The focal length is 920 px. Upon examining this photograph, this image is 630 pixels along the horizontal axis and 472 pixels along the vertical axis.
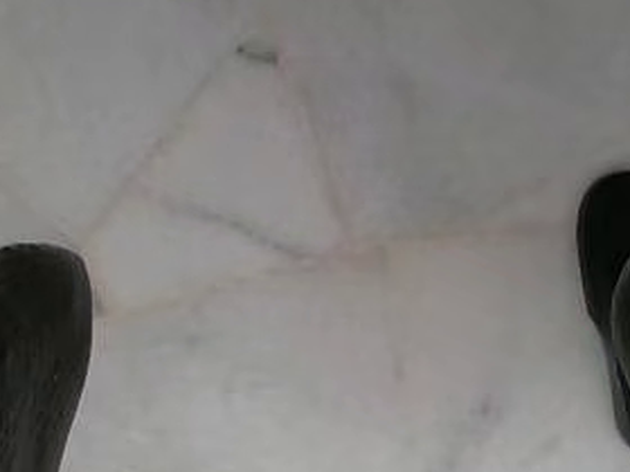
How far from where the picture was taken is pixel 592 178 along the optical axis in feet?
2.103

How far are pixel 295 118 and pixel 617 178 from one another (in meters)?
0.233

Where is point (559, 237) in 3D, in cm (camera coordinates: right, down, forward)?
(17.2, 0.0, 64.8)

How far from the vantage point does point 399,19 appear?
2.151ft

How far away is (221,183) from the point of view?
2.261 ft

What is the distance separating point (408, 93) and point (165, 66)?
0.187 m

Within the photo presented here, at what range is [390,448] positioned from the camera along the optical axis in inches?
26.91

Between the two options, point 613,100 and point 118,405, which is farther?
point 118,405

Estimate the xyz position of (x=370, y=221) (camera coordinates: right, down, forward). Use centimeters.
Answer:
(4.0, -1.1, 67.0)

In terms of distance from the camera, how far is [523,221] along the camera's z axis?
2.136 feet

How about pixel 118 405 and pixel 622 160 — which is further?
pixel 118 405

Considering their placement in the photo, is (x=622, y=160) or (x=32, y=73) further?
(x=32, y=73)

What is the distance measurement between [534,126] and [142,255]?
310 millimetres

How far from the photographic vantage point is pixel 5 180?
28.53 inches

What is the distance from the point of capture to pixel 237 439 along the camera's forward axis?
705 mm

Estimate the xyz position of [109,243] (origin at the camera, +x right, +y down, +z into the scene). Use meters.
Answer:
(-0.162, 0.006, 0.712)

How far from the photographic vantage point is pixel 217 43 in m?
0.682

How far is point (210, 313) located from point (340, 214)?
0.128 meters

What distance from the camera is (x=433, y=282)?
0.666 meters

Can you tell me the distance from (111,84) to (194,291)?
17.3 centimetres

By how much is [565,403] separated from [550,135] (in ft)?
0.629
